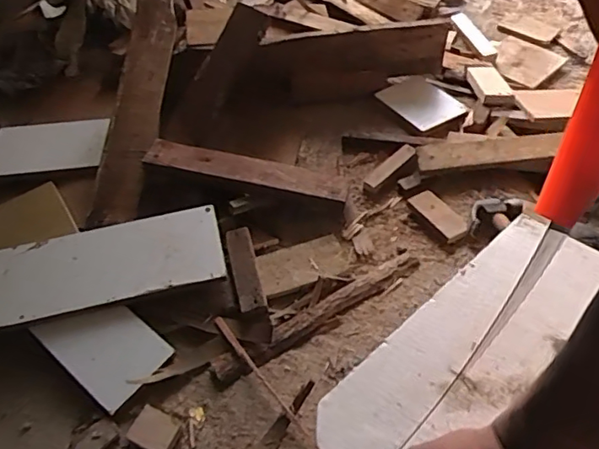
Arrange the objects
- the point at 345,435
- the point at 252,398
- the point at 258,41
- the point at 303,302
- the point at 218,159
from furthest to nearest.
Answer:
1. the point at 258,41
2. the point at 218,159
3. the point at 303,302
4. the point at 252,398
5. the point at 345,435

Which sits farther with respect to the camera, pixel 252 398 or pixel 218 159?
pixel 218 159

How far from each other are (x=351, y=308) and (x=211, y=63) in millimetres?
474

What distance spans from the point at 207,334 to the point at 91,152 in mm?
401

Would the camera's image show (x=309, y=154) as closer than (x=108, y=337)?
No

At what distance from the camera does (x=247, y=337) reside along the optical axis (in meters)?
0.69

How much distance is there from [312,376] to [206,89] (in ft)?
1.63

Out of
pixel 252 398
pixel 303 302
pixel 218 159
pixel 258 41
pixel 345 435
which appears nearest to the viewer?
pixel 345 435

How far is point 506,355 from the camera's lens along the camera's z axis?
1.284ft

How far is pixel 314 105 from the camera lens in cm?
97.4

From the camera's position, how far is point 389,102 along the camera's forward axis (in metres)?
0.98

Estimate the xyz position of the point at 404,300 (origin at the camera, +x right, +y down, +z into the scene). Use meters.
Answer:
(0.138, 0.099, 0.727)

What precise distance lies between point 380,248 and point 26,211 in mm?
543

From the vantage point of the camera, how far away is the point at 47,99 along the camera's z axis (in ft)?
3.45

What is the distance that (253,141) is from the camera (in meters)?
0.94

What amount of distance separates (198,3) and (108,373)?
88.5 cm

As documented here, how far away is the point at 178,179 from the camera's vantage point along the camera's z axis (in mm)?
817

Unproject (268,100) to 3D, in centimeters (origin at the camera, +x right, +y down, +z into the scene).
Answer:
(-5.4, -21.5, 94.9)

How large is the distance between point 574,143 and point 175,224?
2.122 ft

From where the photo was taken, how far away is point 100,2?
1.10 metres

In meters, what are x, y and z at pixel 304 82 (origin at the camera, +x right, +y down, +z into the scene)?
(0.010, -0.253, 0.969)

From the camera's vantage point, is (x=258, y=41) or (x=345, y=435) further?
(x=258, y=41)

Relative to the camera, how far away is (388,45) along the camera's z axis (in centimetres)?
96.1
